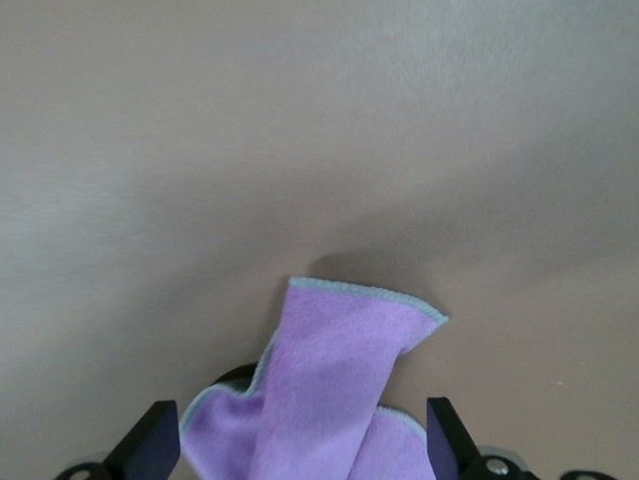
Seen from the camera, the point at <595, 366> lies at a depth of twenty-five centimetres.
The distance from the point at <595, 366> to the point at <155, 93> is twenty-nine centimetres.
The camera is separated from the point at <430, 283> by twenty-four centimetres.
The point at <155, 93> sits twenty-one centimetres from the camera.
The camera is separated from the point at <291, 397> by twenty-one centimetres.
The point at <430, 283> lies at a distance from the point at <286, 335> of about nine centimetres.
